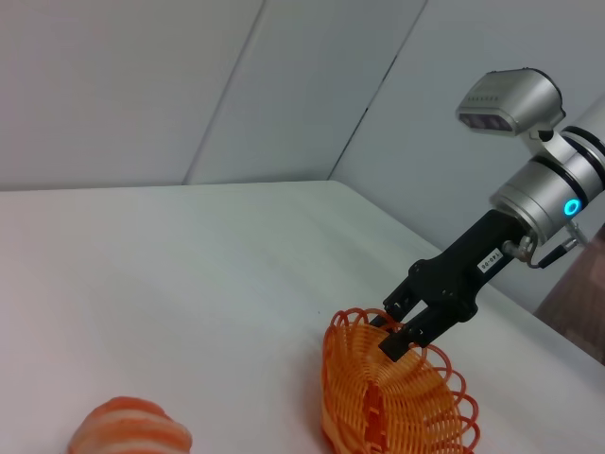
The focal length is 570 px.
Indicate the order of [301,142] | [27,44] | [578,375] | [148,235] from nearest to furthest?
[27,44] < [148,235] < [578,375] < [301,142]

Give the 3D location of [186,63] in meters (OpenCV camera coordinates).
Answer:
(-0.104, -0.158, 0.553)

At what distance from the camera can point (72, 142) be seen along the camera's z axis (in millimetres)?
504

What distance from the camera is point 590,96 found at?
0.777m

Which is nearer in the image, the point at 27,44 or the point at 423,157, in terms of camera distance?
the point at 27,44

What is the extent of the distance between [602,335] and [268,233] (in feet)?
4.917

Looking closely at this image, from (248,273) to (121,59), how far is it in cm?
22.3

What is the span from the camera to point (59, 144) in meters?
0.494

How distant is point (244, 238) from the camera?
624mm

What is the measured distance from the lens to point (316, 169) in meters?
0.939

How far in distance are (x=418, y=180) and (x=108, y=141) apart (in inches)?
21.49

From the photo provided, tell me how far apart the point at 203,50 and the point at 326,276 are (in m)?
0.268

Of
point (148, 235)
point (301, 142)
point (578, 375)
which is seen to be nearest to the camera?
point (148, 235)

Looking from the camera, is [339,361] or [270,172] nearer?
[339,361]

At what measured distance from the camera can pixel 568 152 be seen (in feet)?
1.360

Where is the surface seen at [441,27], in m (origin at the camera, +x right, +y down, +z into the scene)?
(0.220, -0.305, 0.879)

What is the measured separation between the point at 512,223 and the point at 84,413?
310 mm

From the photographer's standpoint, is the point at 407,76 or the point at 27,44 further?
the point at 407,76

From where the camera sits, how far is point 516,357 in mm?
693

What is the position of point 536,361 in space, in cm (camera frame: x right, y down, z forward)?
(29.3, 16.2, 71.0)

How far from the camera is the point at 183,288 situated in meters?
0.484

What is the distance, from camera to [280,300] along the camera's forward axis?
543 mm

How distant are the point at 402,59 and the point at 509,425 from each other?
23.25 inches
